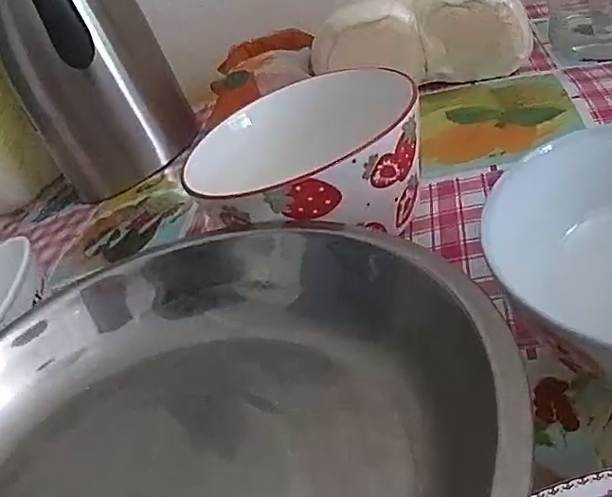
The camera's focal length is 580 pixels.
The direct distance between the surface at (396, 311) and the surface at (370, 411) works out to 28 millimeters.
The direct distance between the surface at (63, 221) and the surface at (532, 345) works out to 412 millimeters.
The direct distance between the surface at (545, 79) and the surface at (35, 435) works out to 347 millimeters.
The scene depth at the surface at (532, 345) is 191 millimeters.
The z-distance from the camera to the surface at (545, 79) is 346 millimeters.
The z-distance from the camera to the surface at (35, 435) is 204 millimeters.
The surface at (396, 311) lies at roughly 157 millimeters from the camera.
The surface at (370, 411) lies at roughly 150 millimeters from the camera.
